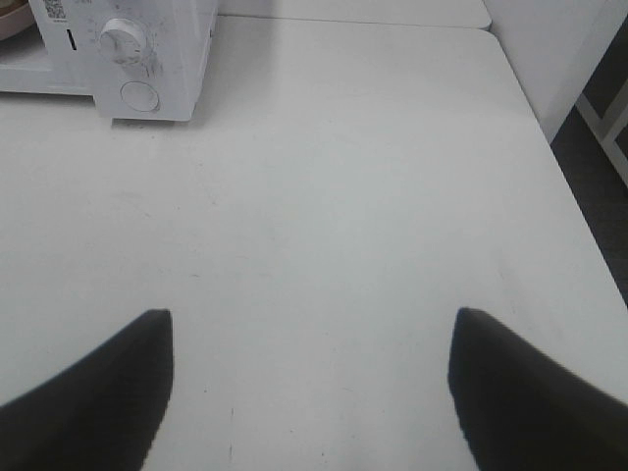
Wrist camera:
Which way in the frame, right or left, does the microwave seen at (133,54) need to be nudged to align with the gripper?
right

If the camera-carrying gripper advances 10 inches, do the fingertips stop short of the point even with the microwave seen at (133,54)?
yes

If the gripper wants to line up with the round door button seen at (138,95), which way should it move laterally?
left

